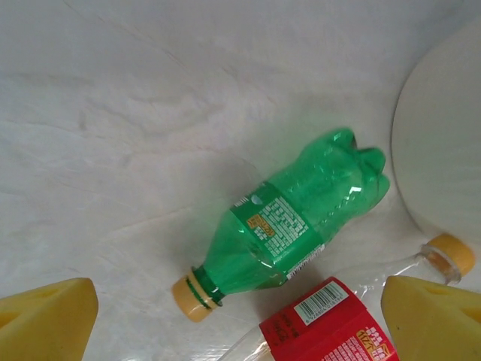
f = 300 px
> Suppose a robot must pull the red-label bottle at pixel (330, 323), not push it, so it lines up with the image centre. Which side of the red-label bottle at pixel (330, 323) should the gripper hold, left or right?
left
> After rotating the image 180 degrees, would the red-label bottle at pixel (330, 323) be shown higher than the green bottle at pixel (294, 214)?
yes
